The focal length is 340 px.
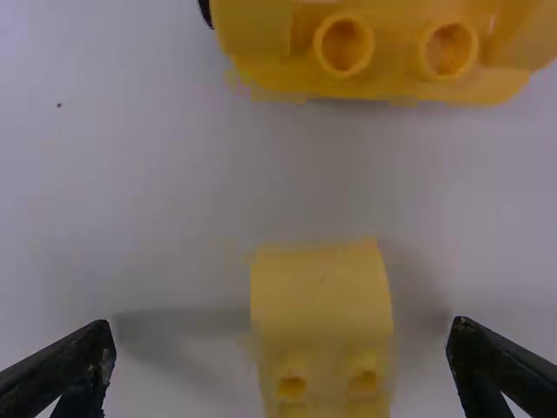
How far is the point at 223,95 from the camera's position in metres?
0.076

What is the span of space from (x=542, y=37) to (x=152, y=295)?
10.0cm

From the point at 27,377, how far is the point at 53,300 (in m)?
0.035

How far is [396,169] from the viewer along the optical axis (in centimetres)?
8.2

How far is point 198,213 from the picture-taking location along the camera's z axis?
0.086 meters

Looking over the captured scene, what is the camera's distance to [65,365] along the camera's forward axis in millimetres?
75

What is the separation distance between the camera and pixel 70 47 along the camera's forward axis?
0.072 meters

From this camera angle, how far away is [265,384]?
0.078 m

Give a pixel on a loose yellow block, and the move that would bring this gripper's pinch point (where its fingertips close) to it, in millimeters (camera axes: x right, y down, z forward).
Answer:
(321,292), offset (8, -18, -21)

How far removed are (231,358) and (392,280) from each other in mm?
53

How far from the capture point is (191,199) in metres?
0.084

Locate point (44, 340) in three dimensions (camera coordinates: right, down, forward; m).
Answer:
(-0.070, 0.038, 0.100)

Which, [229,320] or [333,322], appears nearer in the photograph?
[333,322]

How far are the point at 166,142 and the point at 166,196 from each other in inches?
0.52

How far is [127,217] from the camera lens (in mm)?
86

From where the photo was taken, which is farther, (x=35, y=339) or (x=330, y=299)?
(x=35, y=339)

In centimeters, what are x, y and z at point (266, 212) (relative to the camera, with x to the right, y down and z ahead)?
(-0.3, 0.0, 8.6)
